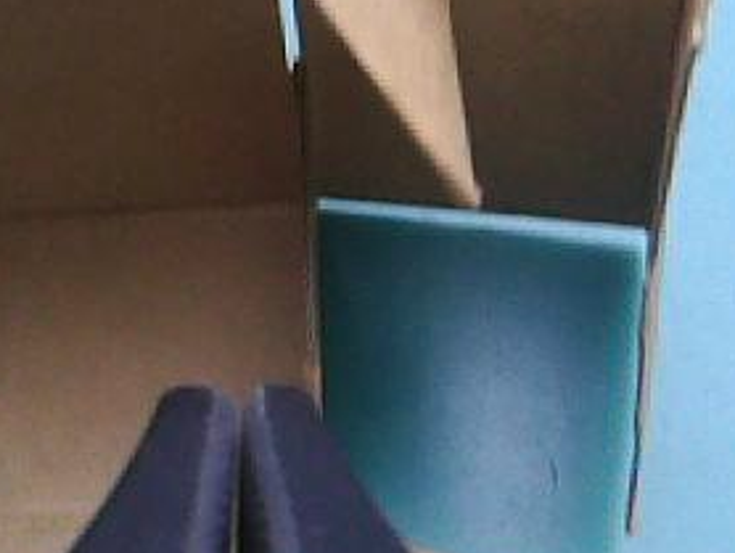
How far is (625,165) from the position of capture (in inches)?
15.32

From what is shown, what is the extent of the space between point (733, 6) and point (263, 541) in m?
0.396

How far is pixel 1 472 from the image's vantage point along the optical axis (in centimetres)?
37.5

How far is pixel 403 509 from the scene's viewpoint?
385 mm

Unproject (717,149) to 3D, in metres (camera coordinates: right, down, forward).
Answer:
(0.110, -0.041, 0.429)

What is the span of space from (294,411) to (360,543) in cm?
2.3

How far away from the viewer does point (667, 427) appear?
39.2 centimetres

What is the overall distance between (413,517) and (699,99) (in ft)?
0.546

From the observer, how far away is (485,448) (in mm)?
392

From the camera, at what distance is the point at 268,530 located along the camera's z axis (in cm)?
9.5

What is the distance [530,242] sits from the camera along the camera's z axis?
1.372 ft

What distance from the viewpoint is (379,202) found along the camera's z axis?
408 millimetres

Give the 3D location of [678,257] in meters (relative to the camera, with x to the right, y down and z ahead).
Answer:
(0.094, -0.006, 0.414)

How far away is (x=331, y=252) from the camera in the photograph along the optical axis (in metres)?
0.420

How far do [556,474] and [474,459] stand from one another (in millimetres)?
23

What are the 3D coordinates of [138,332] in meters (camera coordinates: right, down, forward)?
(-0.068, 0.017, 0.387)

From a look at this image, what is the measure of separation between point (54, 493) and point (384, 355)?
0.106m

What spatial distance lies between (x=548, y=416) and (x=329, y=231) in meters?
0.089
